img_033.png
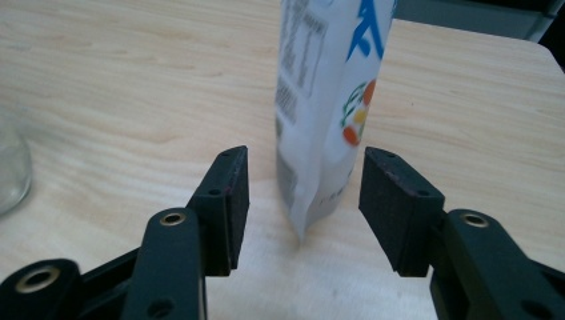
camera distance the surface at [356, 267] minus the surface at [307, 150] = 3 centimetres
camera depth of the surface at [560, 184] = 20 centimetres
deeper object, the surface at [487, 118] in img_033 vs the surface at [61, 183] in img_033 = the surface at [487, 118] in img_033
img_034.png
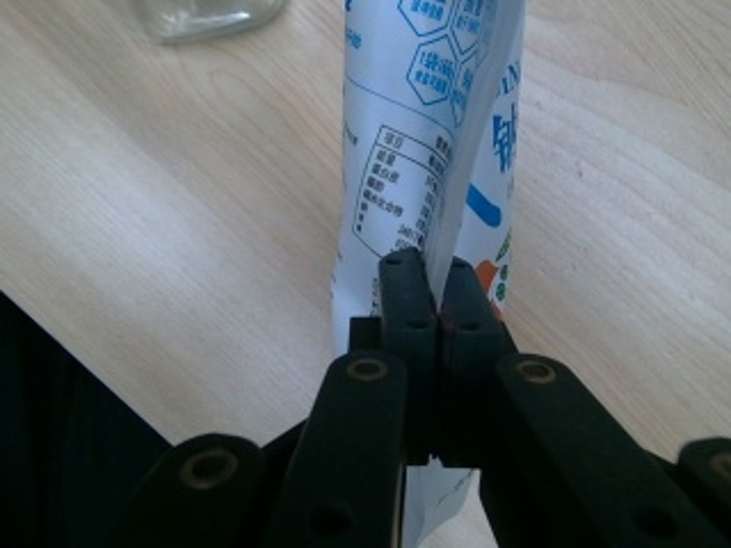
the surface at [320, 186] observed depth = 22 centimetres
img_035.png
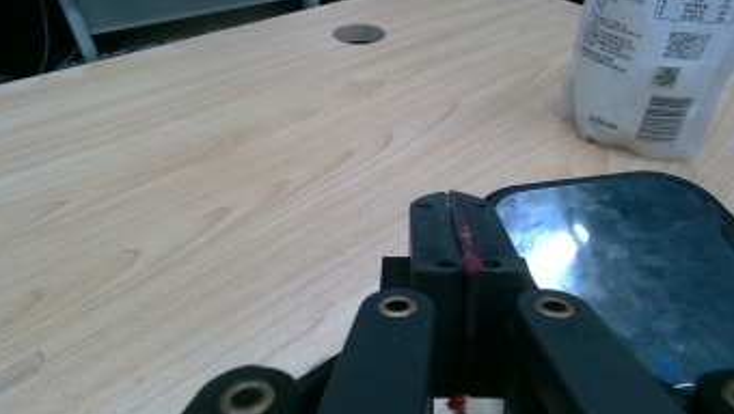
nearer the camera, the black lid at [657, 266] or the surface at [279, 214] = the black lid at [657, 266]
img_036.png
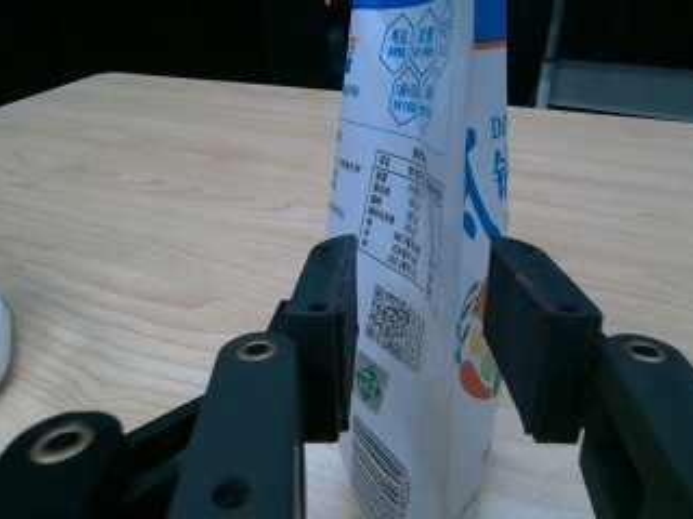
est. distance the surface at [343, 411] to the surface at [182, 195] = 31 centimetres
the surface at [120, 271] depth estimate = 29 centimetres
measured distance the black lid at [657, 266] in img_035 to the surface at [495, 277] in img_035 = 4 centimetres
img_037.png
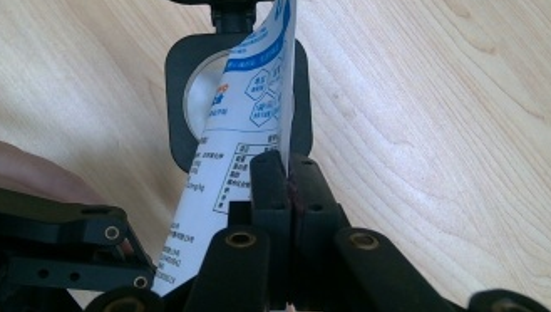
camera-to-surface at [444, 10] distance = 29 centimetres
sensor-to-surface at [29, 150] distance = 25 centimetres
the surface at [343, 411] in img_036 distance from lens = 8 centimetres
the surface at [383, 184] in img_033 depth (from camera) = 9 centimetres
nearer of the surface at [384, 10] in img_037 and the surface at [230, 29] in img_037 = the surface at [230, 29] in img_037
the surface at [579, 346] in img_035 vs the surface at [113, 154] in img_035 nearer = the surface at [579, 346] in img_035
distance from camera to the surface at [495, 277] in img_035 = 8 centimetres
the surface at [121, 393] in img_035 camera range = 19 centimetres
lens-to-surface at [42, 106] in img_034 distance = 23 centimetres
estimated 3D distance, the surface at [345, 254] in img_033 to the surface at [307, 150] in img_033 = 7 centimetres
